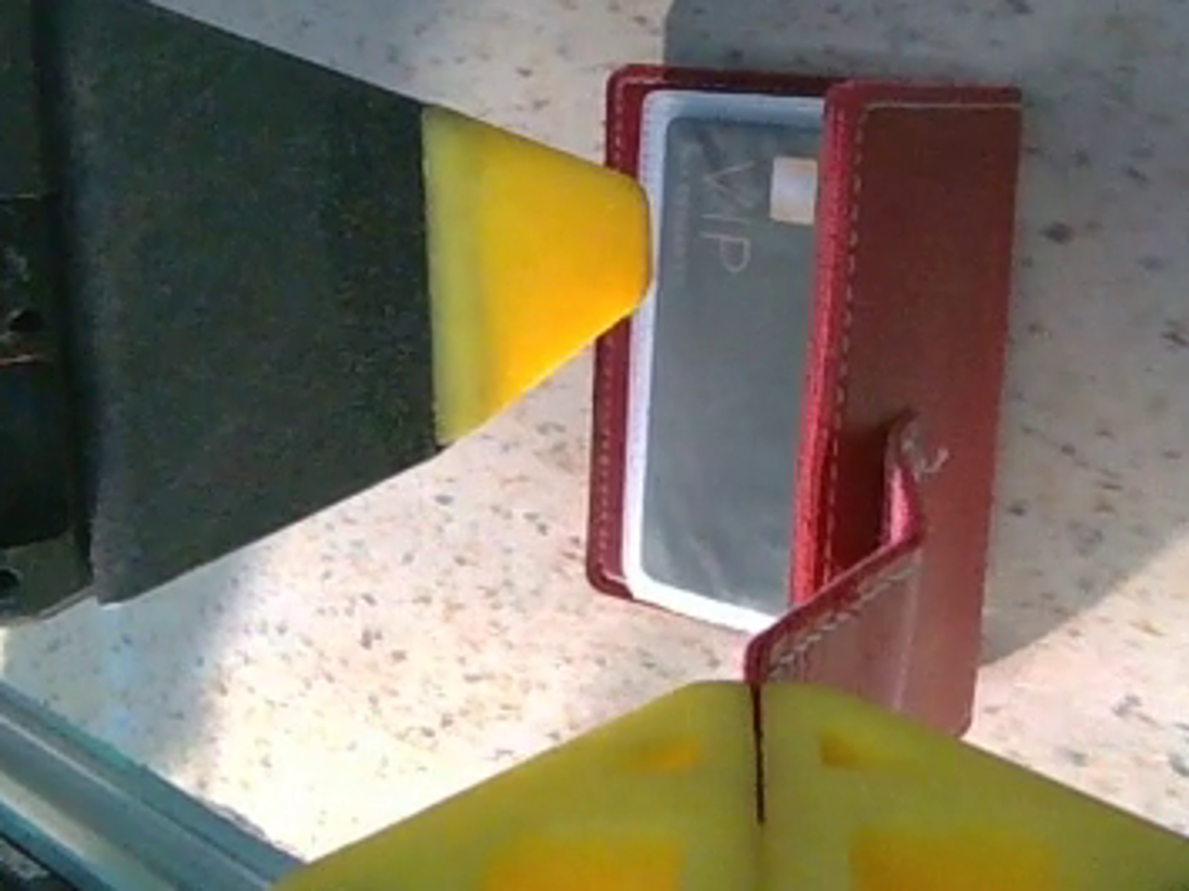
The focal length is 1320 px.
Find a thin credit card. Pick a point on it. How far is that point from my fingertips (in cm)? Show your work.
Where the fingertips would meet: at (764, 755), depth ≈ 9.3 cm
Thin credit card: at (721, 329), depth ≈ 23.3 cm
Ahead = object depth − fingertip depth = 23.3 − 9.3 = 14.0 cm
Right of the fingertips ≈ -0.6 cm
Down from the fingertips ≈ -2.4 cm
Distance = √(ahead² + right² + down²) = √(14.0² + (-0.6)² + (-2.4)²) = 14.2 cm
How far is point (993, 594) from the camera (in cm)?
22.3
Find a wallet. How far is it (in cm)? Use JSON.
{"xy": [916, 202], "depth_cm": 17.8}
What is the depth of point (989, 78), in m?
0.214
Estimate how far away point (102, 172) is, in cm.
12.1
